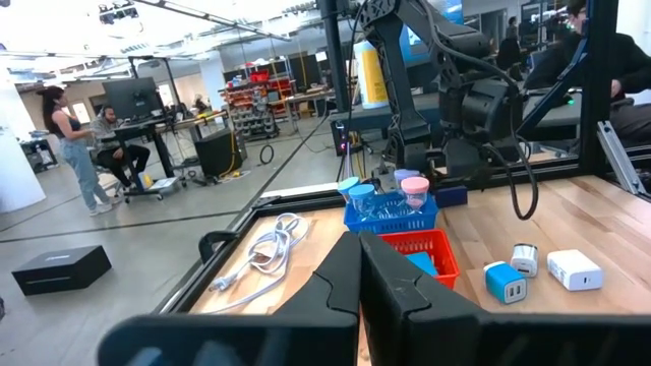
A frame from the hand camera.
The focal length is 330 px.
The surface at column 243, row 82 or the surface at column 497, row 259, which one's closer?
Answer: The surface at column 497, row 259.
Can you tell how far the surface at column 611, row 61 is from the camera?
Answer: 0.58 m.
Say the depth of the surface at column 128, row 228.
Answer: 3.30 m.
The surface at column 311, row 57 and the surface at column 413, row 20: which one is nearer to the camera?
Answer: The surface at column 413, row 20.
Is the surface at column 41, row 236 less than 1.6 m away from where the picture was taken? Reply YES or NO.
Answer: NO.
